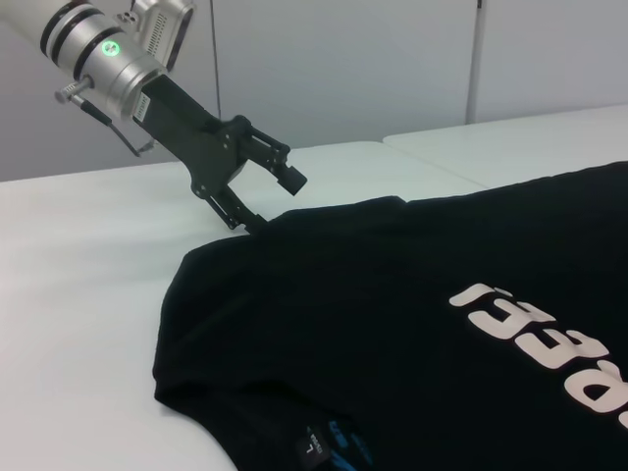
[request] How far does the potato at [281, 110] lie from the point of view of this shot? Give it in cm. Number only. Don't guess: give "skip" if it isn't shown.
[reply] skip
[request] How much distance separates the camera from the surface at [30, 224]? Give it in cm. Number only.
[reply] 56.8
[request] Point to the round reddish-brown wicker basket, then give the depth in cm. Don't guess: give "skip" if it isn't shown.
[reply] skip
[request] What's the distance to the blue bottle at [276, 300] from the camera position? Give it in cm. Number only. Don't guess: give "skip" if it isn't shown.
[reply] skip
